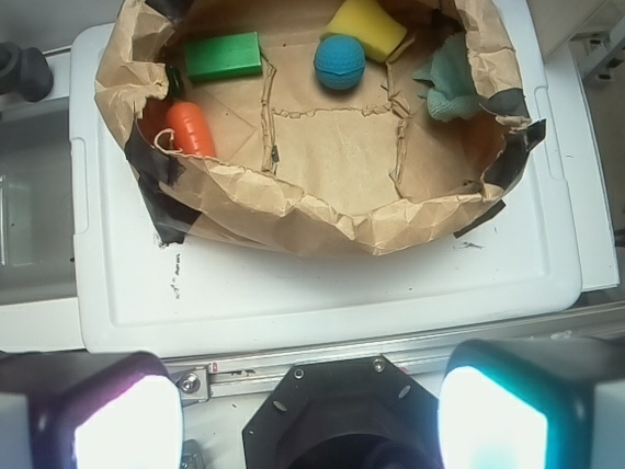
**Question:** the depth at the spot at (431, 104)? (Unit: centimeters) Roughly is fine. Digits only.
**Answer:** 27

**Question:** What is the depth value of the spot at (563, 214)? (Unit: centimeters) Roughly is fine. Digits only.
**Answer:** 29

**Question:** Give me the depth of the spot at (224, 152). (Unit: centimeters) Roughly is fine. Digits only.
**Answer:** 30

**Question:** Where along the depth axis is the spot at (552, 328), counting from the camera? (Unit: centimeters) Roughly is fine. Digits only.
**Answer:** 28

**Question:** Quick one: depth of the spot at (316, 41)? (Unit: centimeters) Roughly is fine. Digits only.
**Answer:** 31

**Question:** Looking at this photo, what's the depth of the spot at (168, 111)? (Unit: centimeters) Roughly is fine. Digits only.
**Answer:** 28

**Question:** How far off is the spot at (129, 301) from whoever took this picture? (Unit: centimeters) Roughly is fine. Digits only.
**Answer:** 27

